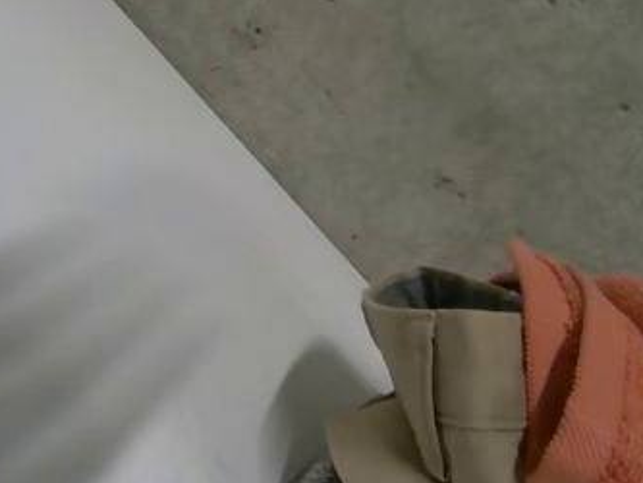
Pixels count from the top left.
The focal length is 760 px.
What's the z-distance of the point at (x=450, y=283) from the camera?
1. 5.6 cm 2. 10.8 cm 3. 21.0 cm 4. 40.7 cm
4
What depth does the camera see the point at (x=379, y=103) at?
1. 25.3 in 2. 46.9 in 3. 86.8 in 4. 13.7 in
1
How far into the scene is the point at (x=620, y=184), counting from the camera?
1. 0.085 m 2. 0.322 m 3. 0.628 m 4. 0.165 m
3
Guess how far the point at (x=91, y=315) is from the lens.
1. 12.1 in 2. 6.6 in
1
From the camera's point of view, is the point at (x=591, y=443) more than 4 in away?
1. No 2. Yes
2
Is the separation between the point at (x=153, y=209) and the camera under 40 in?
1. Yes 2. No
1
